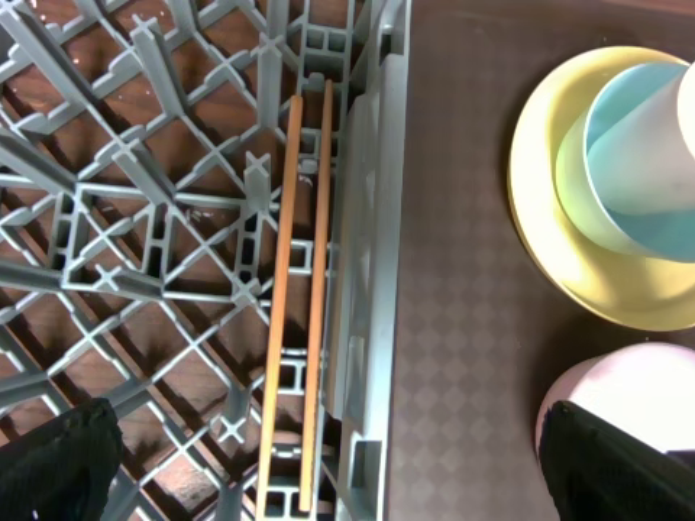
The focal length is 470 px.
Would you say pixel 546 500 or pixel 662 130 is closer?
pixel 662 130

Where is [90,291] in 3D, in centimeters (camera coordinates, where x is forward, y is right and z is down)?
(24.8, -13.9, 1.7)

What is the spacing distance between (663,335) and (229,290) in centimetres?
28.0

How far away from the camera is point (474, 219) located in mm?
301

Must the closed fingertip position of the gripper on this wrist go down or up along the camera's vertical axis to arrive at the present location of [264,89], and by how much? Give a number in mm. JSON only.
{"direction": "up", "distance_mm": 118}

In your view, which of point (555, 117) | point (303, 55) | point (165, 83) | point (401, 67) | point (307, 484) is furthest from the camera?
point (555, 117)

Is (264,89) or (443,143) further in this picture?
(443,143)

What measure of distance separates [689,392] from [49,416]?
34.8 centimetres

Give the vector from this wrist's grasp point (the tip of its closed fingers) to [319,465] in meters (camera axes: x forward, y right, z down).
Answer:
(0.161, -0.010, 0.078)

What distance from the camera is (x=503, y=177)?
309 mm

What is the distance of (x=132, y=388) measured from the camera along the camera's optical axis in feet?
0.809

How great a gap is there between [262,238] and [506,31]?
0.218 metres

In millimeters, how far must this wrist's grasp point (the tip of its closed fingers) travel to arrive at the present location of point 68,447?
46

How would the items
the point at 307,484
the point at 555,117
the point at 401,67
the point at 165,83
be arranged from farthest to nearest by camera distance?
the point at 555,117 → the point at 307,484 → the point at 165,83 → the point at 401,67

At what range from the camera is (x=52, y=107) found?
26.6 cm

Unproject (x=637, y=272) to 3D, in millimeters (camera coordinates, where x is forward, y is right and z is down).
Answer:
(312, 188, 8)

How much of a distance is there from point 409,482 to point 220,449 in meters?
0.110

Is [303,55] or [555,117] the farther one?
[555,117]

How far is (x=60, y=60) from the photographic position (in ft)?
0.714

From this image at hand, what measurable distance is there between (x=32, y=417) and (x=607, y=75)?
1.348 feet

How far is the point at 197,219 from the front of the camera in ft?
0.878

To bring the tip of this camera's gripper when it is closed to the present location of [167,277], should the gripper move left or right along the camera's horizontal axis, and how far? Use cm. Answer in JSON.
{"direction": "left", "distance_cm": 9.3}

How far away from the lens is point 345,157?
269 millimetres

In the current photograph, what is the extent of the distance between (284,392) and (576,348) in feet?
0.611

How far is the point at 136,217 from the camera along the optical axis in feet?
0.842

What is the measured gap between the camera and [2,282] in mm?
231

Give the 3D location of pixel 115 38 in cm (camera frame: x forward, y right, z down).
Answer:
(27.1, -13.8, -13.2)
